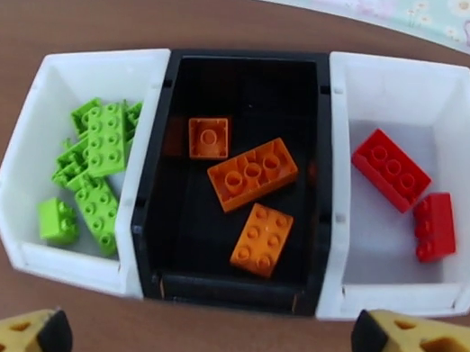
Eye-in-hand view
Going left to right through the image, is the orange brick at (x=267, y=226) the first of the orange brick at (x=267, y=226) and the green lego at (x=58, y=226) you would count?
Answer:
No.
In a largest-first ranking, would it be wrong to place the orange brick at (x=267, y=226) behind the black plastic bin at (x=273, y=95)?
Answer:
No.
